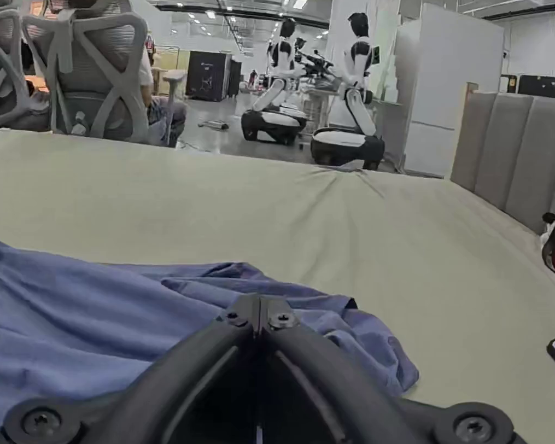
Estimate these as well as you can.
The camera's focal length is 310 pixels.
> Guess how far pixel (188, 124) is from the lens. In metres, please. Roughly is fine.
4.07
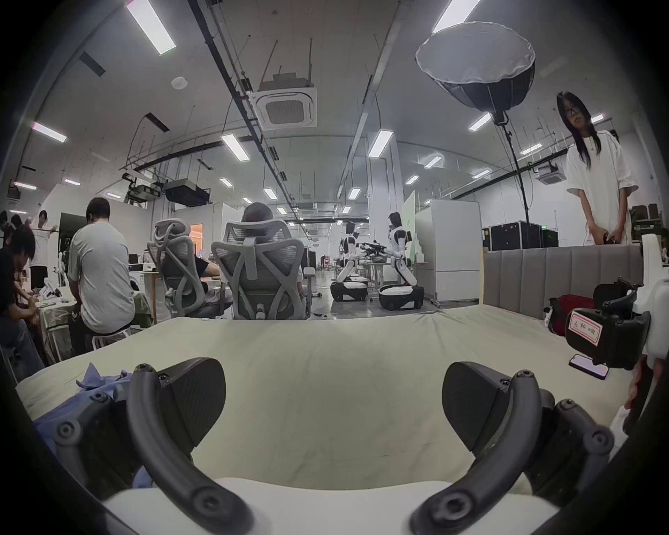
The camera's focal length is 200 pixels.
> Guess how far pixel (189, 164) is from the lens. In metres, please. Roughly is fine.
5.07
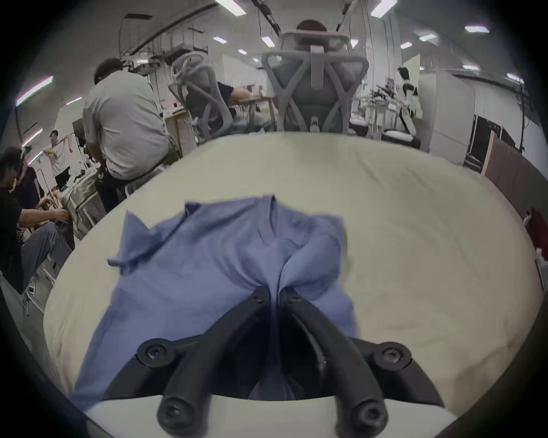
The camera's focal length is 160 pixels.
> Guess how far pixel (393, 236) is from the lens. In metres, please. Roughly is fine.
0.19
